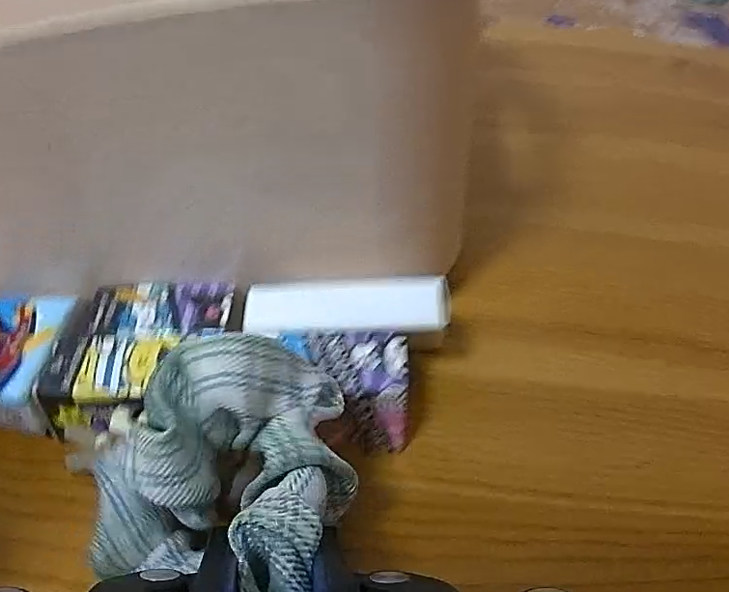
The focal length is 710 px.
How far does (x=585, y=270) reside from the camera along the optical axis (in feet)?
0.871

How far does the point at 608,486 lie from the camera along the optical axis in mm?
194

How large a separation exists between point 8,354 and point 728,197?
0.305m

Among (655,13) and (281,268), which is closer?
(281,268)

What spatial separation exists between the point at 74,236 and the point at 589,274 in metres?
0.183

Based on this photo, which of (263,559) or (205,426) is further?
(205,426)

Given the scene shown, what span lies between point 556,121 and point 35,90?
26.0cm

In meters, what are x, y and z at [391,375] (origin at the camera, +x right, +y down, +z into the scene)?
(0.008, 0.022, 0.200)

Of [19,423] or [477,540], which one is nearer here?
[477,540]

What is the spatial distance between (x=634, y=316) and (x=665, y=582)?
0.339ft

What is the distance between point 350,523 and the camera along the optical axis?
0.190 meters

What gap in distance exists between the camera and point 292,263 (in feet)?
0.742

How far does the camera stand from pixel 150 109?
0.187 meters

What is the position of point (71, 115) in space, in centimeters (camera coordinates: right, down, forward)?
(-8.0, -5.2, 18.7)

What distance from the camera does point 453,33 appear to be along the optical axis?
0.606 feet

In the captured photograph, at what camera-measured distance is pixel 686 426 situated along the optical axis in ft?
0.684

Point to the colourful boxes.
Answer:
[136, 352]

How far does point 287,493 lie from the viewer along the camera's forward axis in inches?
5.18
